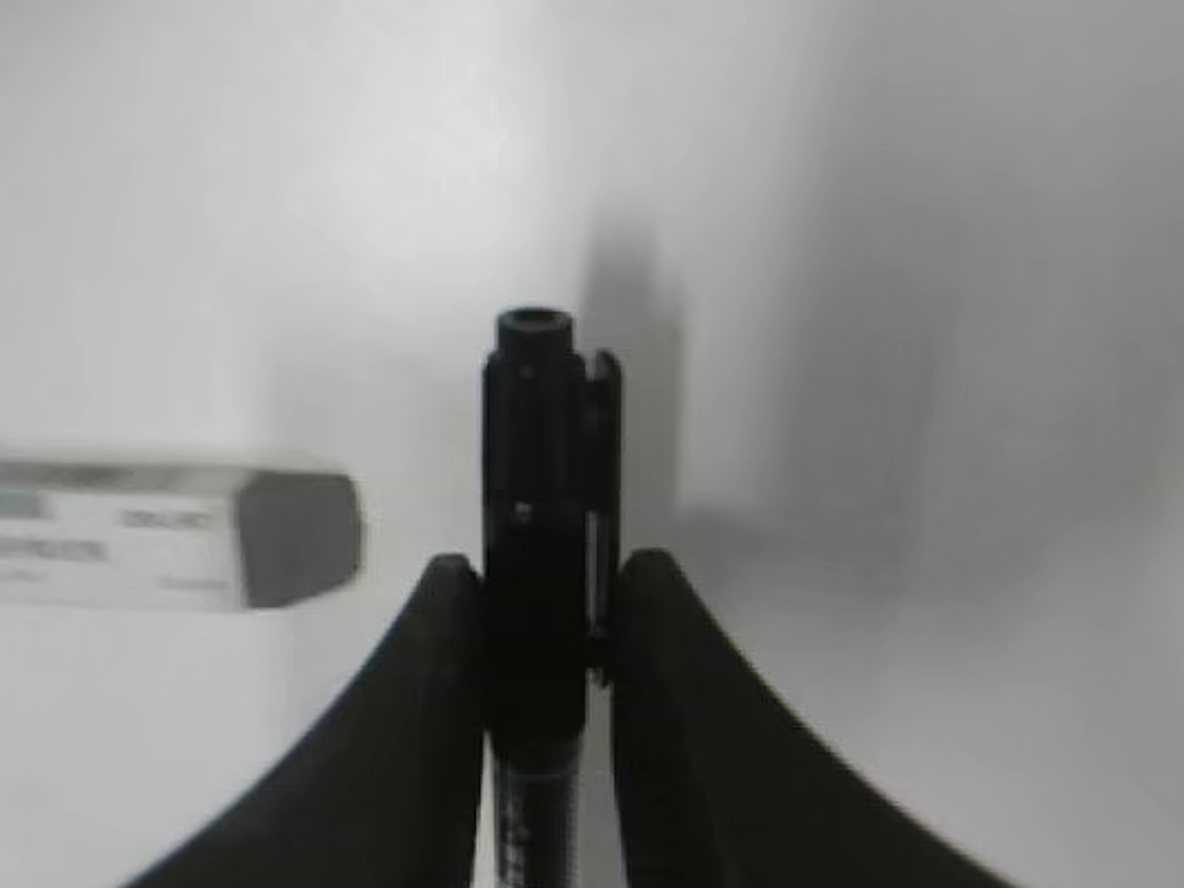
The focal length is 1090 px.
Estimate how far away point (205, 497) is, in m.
0.135
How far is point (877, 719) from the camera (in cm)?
14.9
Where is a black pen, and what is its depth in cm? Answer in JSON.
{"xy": [535, 421], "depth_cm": 10.1}
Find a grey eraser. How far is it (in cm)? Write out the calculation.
Pixel: (105, 533)
Edges: (103, 606), (108, 459)
Size in pixels = sqrt((108 - 103)**2 + (606 - 459)**2) = 147 px
True size ~ 1.9 cm
Distance = focal length * true size / size in pixels = 1090 * 1.9 / 147 = 14.1 cm
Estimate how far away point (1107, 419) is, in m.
0.131
